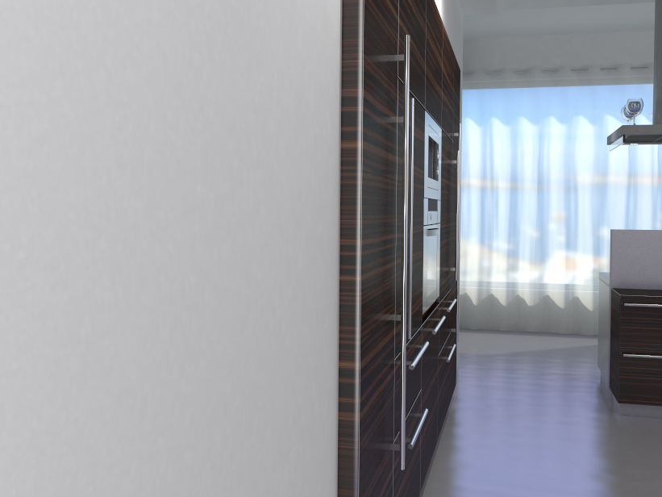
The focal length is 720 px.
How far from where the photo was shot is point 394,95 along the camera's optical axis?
245cm

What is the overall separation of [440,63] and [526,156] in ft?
15.7

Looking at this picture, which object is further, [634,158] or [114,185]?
[634,158]

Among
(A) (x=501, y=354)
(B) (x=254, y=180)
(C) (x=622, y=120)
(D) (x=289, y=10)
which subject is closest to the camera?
(B) (x=254, y=180)

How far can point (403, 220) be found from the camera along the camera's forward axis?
2.46 metres

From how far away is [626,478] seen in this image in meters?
3.89

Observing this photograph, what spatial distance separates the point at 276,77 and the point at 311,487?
978 mm

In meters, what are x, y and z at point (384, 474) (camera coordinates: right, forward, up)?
(0.18, 2.40, -0.75)

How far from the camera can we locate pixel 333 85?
1.87 metres

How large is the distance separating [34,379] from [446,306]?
397 centimetres

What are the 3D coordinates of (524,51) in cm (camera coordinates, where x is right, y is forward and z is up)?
(230, 841, 234)

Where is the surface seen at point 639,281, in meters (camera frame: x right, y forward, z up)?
(2.34, 5.41, -0.25)

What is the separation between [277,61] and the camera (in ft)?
4.68

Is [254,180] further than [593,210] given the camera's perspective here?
No

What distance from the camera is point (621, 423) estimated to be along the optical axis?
16.0 feet

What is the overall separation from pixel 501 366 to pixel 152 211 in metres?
6.06

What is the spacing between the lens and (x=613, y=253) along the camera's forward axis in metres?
5.44

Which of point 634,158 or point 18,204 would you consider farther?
point 634,158

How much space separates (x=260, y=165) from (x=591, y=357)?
648 cm

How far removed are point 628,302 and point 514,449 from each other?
1444 mm

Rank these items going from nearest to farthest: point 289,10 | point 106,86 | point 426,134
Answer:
1. point 106,86
2. point 289,10
3. point 426,134

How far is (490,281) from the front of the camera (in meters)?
8.60

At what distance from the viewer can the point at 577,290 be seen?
836 cm
